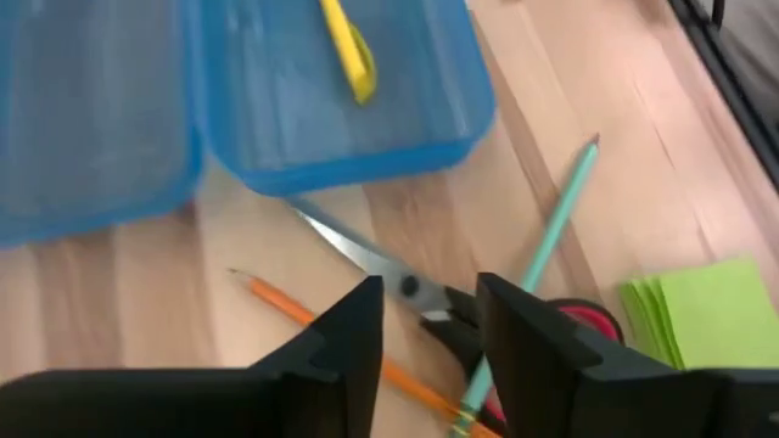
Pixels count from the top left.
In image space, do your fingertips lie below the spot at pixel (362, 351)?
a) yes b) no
b)
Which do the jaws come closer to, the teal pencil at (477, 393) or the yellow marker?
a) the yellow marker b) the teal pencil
b)
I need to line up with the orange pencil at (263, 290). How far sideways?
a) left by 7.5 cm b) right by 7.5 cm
a)
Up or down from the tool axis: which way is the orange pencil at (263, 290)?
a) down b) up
a)
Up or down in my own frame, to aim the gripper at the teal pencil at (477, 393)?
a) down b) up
a)
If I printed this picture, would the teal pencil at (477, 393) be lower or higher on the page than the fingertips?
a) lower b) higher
a)
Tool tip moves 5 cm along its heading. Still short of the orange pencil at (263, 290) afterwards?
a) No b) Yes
b)
